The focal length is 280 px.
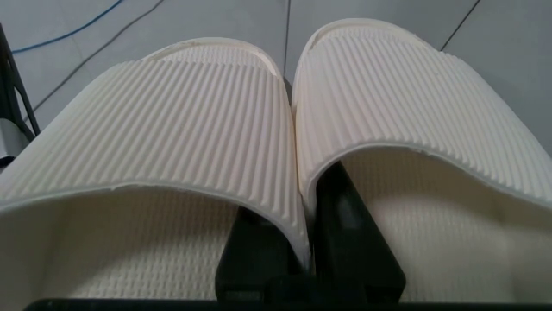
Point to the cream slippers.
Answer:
[198, 121]

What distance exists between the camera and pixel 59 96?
2.588ft

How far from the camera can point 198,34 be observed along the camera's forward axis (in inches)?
32.32

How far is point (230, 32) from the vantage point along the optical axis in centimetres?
81.8

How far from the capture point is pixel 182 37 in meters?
0.82

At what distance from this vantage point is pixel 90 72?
79.6cm

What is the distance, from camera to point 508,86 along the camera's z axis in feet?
1.15
